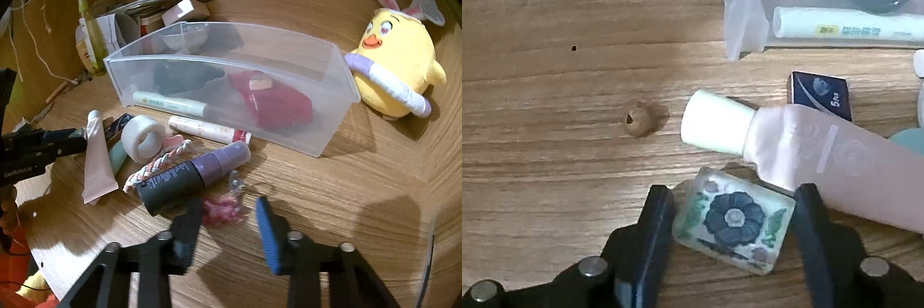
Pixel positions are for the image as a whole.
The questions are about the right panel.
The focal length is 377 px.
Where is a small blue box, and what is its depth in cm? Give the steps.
Pixel: (821, 94)
Edges: (788, 81), (849, 101)
Apparent size = √((849 - 788)² + (101 - 81)²) = 64 px
Real size ≈ 2.8 cm
Distance from the camera = focal length · real size / apparent size = 377 · 2.8 / 64 = 16.5 cm
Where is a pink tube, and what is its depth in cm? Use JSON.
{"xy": [858, 171], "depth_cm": 12.2}
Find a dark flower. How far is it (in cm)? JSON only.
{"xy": [735, 223], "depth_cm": 11.8}
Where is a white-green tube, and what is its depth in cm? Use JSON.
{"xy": [858, 28], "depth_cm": 18.1}
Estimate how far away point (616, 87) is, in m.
0.16
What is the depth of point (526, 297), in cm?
6.8
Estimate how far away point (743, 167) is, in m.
0.14
